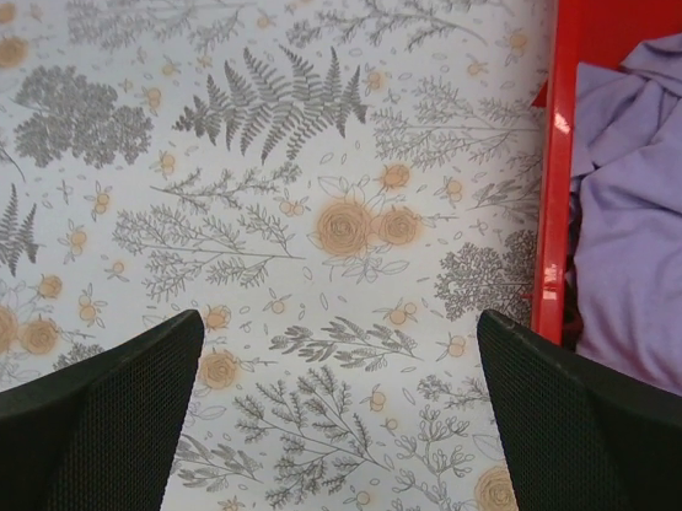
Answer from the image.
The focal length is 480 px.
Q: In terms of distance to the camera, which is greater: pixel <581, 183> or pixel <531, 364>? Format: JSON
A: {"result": "pixel <581, 183>"}
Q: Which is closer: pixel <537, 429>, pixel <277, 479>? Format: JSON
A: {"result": "pixel <537, 429>"}
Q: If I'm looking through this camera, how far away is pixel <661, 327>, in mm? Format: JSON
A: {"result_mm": 287}
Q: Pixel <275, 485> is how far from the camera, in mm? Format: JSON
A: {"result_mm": 342}
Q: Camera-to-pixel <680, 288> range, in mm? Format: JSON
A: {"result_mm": 287}
